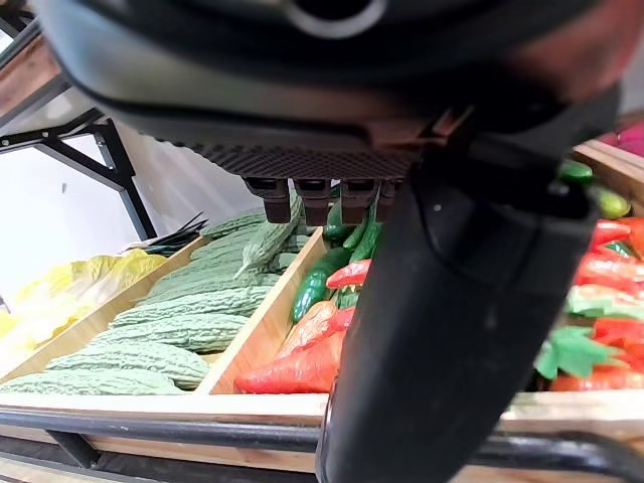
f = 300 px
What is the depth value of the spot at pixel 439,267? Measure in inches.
About 2.1 in
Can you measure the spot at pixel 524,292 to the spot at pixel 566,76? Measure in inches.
About 1.3 in
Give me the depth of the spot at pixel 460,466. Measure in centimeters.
About 7.1 cm
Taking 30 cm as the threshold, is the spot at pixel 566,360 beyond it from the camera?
No
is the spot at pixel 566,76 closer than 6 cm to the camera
Yes
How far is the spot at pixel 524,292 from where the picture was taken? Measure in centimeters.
About 5.2 cm
